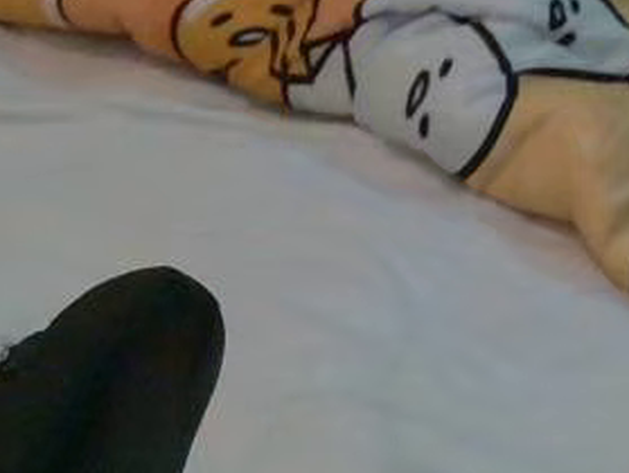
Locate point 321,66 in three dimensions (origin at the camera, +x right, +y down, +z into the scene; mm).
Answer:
(4, -88, 490)

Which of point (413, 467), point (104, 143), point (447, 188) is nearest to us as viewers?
point (413, 467)

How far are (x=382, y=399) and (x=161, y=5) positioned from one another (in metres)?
0.320

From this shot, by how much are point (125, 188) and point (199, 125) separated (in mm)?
64

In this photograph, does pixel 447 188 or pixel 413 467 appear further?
pixel 447 188

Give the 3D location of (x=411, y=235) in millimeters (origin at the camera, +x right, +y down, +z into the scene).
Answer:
(44, 0, 414)

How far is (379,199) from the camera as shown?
0.439 m

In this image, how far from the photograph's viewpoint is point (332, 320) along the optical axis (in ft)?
1.239

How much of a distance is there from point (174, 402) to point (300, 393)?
26.2 cm

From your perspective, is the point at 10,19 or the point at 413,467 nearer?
the point at 413,467

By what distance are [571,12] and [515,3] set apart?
3.0 cm

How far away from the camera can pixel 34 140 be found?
539mm

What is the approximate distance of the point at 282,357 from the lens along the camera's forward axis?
14.42 inches

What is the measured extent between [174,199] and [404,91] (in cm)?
12.5

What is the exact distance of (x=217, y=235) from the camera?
439 millimetres

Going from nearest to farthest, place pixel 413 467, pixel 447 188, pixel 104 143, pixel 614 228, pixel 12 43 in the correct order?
pixel 413 467 < pixel 614 228 < pixel 447 188 < pixel 104 143 < pixel 12 43

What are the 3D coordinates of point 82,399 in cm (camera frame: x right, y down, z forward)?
(-1.8, 1.3, 7.4)

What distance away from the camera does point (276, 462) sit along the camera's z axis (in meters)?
0.324

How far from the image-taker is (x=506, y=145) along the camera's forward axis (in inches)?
15.85

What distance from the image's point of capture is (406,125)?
1.453 feet

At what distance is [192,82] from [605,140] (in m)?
0.273

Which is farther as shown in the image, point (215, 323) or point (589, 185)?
point (589, 185)

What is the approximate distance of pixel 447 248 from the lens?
402 millimetres
